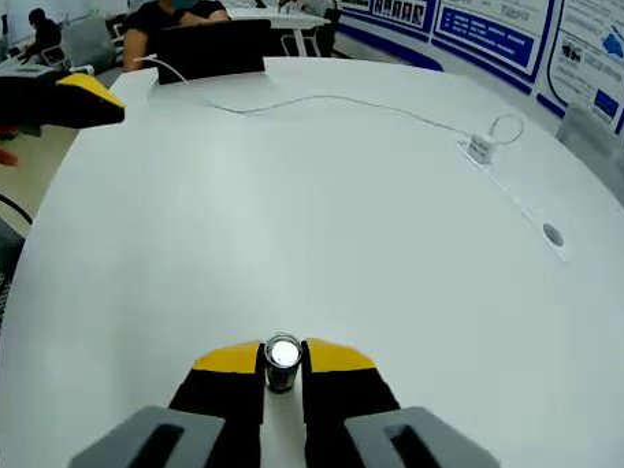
Straight-line distance, the small upright pin at (283, 349) to the surface at (415, 153): 0.327 m.
The straight-line distance between the surface at (441, 396) and the surface at (504, 210) is 0.255 m.
When the small upright pin at (283, 349) and the surface at (441, 396) are compared by distance to the camera, the closer is the small upright pin at (283, 349).
The surface at (101, 262) lies at a distance from the surface at (446, 318) of about 0.272 m.
The surface at (207, 184) appears at a camera distance of 0.265 m.
Relative to the camera, the surface at (415, 153) sits at a depth of 0.361 m.
The camera is separated from the surface at (101, 262) by 0.185 m.
